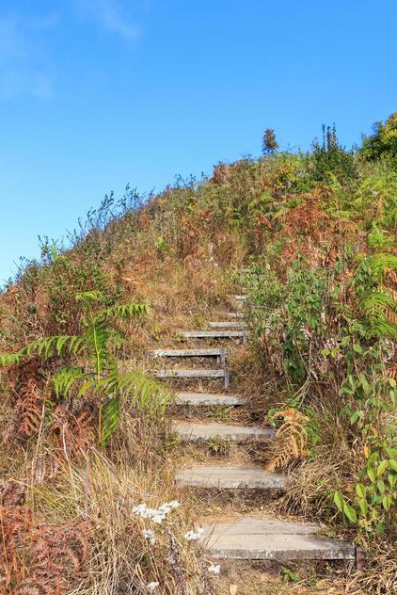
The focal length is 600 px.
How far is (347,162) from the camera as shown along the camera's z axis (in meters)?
11.0

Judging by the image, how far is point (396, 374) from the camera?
168 inches

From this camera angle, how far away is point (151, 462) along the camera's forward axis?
14.4ft

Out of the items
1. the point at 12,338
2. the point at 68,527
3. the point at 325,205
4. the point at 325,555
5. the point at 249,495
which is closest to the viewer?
the point at 68,527

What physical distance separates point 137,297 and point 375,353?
3.30 m

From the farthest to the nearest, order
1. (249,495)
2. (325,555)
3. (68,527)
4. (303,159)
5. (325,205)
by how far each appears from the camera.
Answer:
(303,159), (325,205), (249,495), (325,555), (68,527)

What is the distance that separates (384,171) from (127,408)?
10.2 metres

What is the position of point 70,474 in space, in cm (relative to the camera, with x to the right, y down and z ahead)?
(-78, 108, 362)

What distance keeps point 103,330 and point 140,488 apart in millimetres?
1117

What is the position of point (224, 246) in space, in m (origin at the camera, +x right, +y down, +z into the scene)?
(0.39, -0.75, 8.94)

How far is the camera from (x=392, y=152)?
16499mm

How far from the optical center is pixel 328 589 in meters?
3.55

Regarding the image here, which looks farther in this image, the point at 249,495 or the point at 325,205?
the point at 325,205

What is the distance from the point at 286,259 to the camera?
650 centimetres

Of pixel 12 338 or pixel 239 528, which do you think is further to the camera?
pixel 12 338

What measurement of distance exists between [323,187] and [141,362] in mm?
4899

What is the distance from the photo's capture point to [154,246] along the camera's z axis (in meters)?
8.90

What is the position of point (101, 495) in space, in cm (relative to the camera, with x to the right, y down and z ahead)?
(-55, 113, 337)

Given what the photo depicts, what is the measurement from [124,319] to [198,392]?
3.83ft

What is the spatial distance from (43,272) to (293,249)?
2.74 meters

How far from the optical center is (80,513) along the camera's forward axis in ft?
10.5

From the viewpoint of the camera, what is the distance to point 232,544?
3701 millimetres
